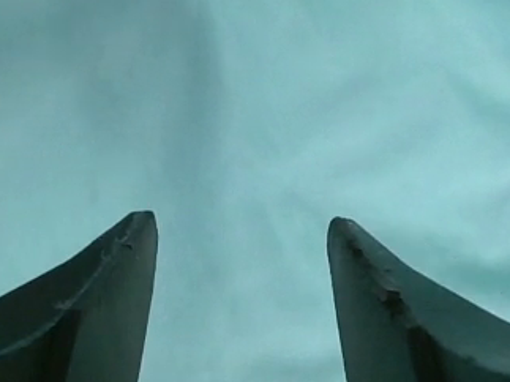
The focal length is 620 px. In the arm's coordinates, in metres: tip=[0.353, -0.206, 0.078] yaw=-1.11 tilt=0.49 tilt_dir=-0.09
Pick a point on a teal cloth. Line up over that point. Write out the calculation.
Teal cloth: at (431, 3)
Where the gripper would land: (192, 127)
Gap right in the image ≈ 0.081 m
Gap up in the image ≈ 0.038 m
Image right, in the arm's axes = (cos(yaw), sin(yaw)) = (cos(-1.11), sin(-1.11)) = (0.445, -0.896)
Image up, in the arm's axes = (-sin(yaw), cos(yaw)) = (0.896, 0.445)
Move = gap right × image right + gap up × image up = 0.081 × (0.445, -0.896) + 0.038 × (0.896, 0.445) = (0.070, -0.056) m
New position = tip + move = (0.353, -0.206) + (0.070, -0.056) = (0.423, -0.262) m
Distance to move = √(0.070² + (-0.056)²) = 0.090 m
Lined up already (within 0.02 m)? 0.090 ≥ 0.02, so no
